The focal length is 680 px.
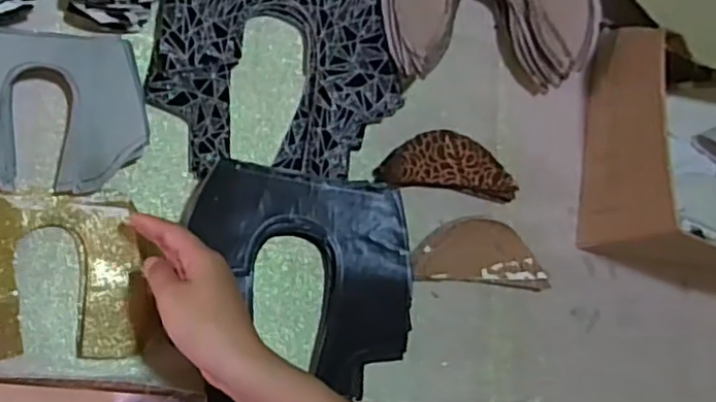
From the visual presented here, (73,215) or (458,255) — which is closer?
(73,215)

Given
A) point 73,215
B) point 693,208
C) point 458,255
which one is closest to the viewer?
point 73,215

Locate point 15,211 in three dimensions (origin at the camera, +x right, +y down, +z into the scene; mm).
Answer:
(-254, 7, 461)

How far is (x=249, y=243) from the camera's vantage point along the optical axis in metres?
0.521

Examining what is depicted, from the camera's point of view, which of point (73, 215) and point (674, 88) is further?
point (674, 88)

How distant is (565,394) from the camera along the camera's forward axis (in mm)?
620

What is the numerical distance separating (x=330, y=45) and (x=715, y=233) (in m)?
0.363

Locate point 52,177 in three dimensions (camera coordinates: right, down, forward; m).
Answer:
(-0.241, -0.019, 0.496)

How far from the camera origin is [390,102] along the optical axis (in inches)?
22.67

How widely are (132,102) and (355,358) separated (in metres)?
0.265

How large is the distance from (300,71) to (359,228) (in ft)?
0.464

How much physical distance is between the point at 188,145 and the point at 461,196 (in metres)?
0.243

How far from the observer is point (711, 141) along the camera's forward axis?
69.4cm

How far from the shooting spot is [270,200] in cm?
53.2

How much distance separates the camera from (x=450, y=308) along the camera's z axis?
60.1cm

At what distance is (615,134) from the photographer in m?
0.621

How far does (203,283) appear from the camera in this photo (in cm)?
41.2

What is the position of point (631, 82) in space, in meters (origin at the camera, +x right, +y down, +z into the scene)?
(0.203, -0.091, 0.607)

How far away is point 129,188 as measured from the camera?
519mm

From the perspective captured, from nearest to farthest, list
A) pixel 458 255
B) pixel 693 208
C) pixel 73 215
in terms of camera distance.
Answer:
pixel 73 215 < pixel 458 255 < pixel 693 208

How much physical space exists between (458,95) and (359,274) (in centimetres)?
19.1

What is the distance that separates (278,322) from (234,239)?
0.082m

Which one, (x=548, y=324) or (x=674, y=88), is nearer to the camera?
(x=548, y=324)
